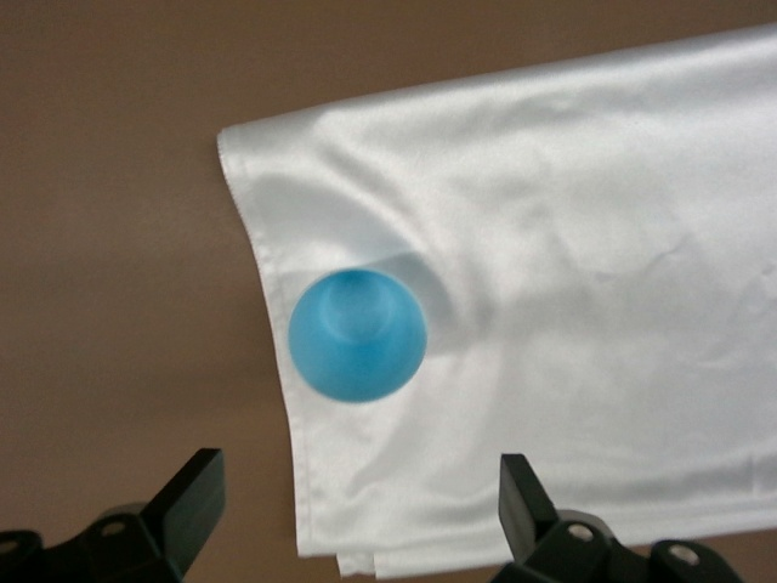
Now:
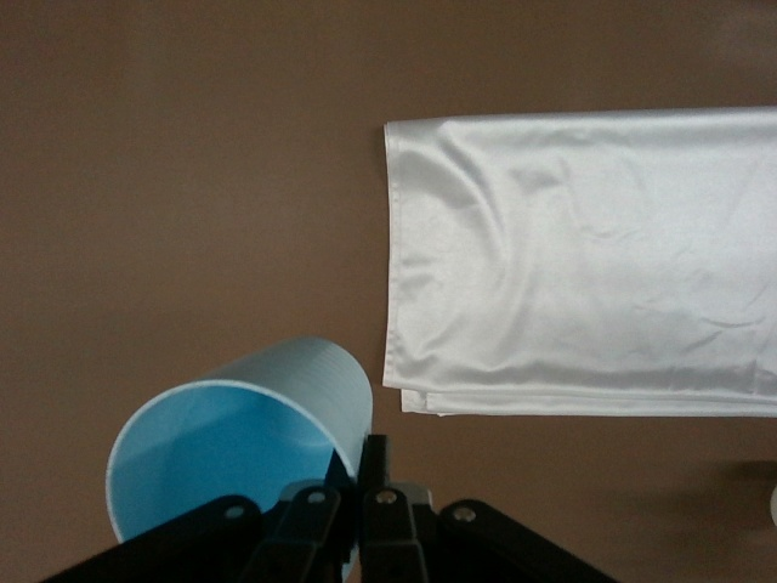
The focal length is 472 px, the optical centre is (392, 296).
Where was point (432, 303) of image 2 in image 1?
[357, 412]
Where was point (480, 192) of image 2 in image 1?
[404, 224]
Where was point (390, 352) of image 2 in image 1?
[303, 501]
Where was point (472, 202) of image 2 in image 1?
[394, 242]
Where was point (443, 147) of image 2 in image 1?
[328, 158]
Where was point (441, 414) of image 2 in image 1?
[400, 574]
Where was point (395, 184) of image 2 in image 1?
[259, 232]
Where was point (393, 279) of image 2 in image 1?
[289, 385]
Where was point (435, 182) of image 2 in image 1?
[325, 219]
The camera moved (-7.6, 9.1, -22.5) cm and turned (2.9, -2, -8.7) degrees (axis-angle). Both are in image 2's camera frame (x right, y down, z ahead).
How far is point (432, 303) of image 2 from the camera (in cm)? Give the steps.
In image 1: (357, 412)
Lens distortion: small
With the camera's turn undone = (357, 412) rotated by (-2.9, 2, 8.7) degrees = (354, 432)
Shift in y = 432 - 303 = 129 px
Pixels from centre = 432 - 296 = 136 px
Depth = (focal length * move down - pixels from centre * move ahead) / shift = (472 * 9.1 - 136 * (-22.5)) / 129 = (4295.2 - (-3060)) / 129 = 7355.2 / 129 = 57.0 cm
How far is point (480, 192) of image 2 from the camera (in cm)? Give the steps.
In image 1: (404, 224)
Lens distortion: small
With the camera's turn undone = (404, 224) rotated by (-2.9, 2, 8.7) degrees = (429, 252)
Shift in y = 252 - 192 = 60 px
Pixels from centre = 252 - 296 = -44 px
Depth = (focal length * move down - pixels from centre * move ahead) / shift = (472 * 9.1 - (-44) * (-22.5)) / 60 = (4295.2 - 990) / 60 = 3305.2 / 60 = 55.1 cm
